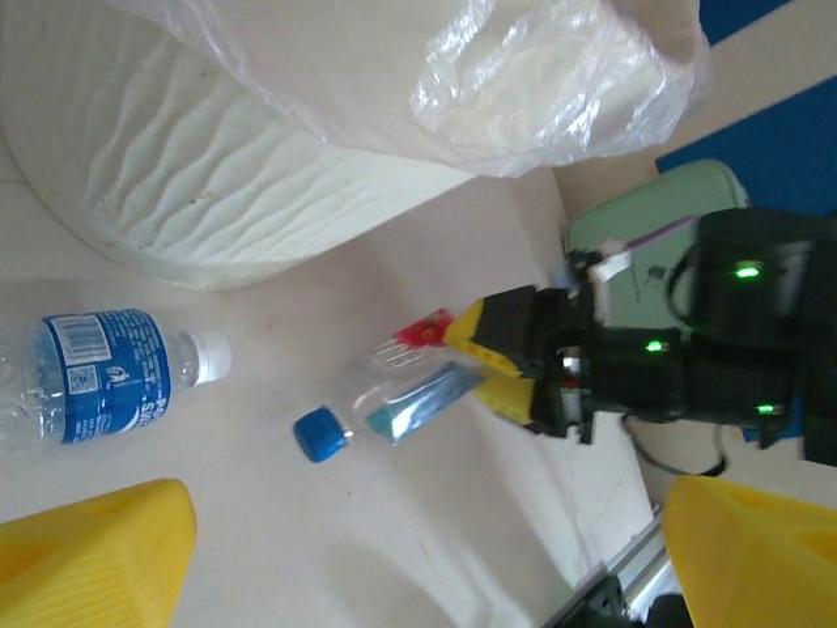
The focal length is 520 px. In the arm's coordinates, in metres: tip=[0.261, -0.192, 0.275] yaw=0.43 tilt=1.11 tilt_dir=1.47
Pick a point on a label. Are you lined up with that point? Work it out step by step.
Label: at (111, 352)
Spot straight below the gripper: (72, 536)
Offset right in the picture ≈ -0.017 m, ignoring height (the point only appears right of the landing spot because of the viewpoint)
Offset up in the picture ≈ 0.079 m
Picture right, in the arm's axes = (cos(yaw), sin(yaw)) = (cos(0.43), sin(0.43)) = (0.909, 0.417)
Picture up, in the arm's axes = (-sin(yaw), cos(yaw)) = (-0.417, 0.909)
Move = offset right × picture right + offset up × picture up = -0.017 × (0.909, 0.417) + 0.079 × (-0.417, 0.909) = (-0.048, 0.065) m
Goal = tip + move = (0.261, -0.192) + (-0.048, 0.065) = (0.213, -0.127) m
Distance to move = √((-0.048)² + 0.065²) = 0.081 m
Lined up (within 0.02 m)? 0.081 ≥ 0.02, so no
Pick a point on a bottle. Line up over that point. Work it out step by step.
Bottle: at (97, 373)
Spot straight below the gripper: (72, 536)
Offset right in the picture ≈ -0.021 m, ignoring height (the point only appears right of the landing spot because of the viewpoint)
Offset up in the picture ≈ 0.068 m
Picture right, in the arm's axes = (cos(yaw), sin(yaw)) = (cos(0.43), sin(0.43)) = (0.909, 0.417)
Picture up, in the arm's axes = (-sin(yaw), cos(yaw)) = (-0.417, 0.909)
Move = offset right × picture right + offset up × picture up = -0.021 × (0.909, 0.417) + 0.068 × (-0.417, 0.909) = (-0.047, 0.053) m
Goal = tip + move = (0.261, -0.192) + (-0.047, 0.053) = (0.214, -0.139) m
Distance to move = √((-0.047)² + 0.053²) = 0.071 m
Lined up before the move (within 0.02 m)? 0.071 ≥ 0.02, so no
